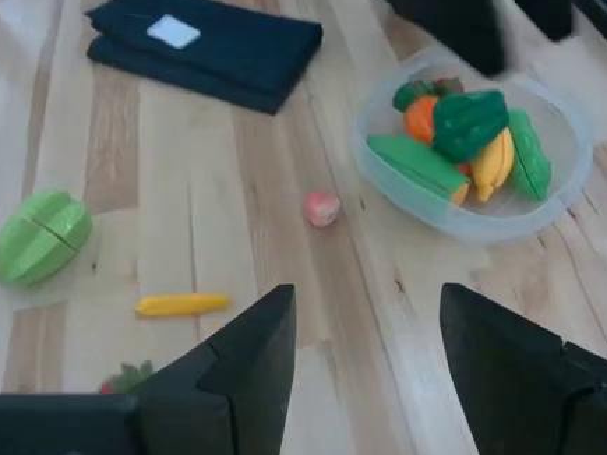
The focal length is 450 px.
What distance separates the yellow banana at (496, 162) from the camera (meters)? Format: JSON Answer: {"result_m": 0.337}
Say the depth of the surface at (522, 31). [meters] Format: JSON Answer: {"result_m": 0.477}
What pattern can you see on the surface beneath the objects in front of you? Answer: It has a wood-grain pattern of light and darker brown planks.
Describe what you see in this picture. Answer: Black gripper fingers reach over a wooden surface with a few colourful toy fruits and vegetables scattered on it, a translucent bowl holding more of them, and a folded dark fabric item with a white label.
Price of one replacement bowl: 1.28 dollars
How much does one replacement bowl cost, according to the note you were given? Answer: One replacement bowl costs 1.28 dollars.
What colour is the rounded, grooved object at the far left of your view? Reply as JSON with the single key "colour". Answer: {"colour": "green"}
how far apart the yellow banana at (496, 162) and the surface at (522, 31)
[meters] Format: JSON Answer: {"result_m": 0.235}
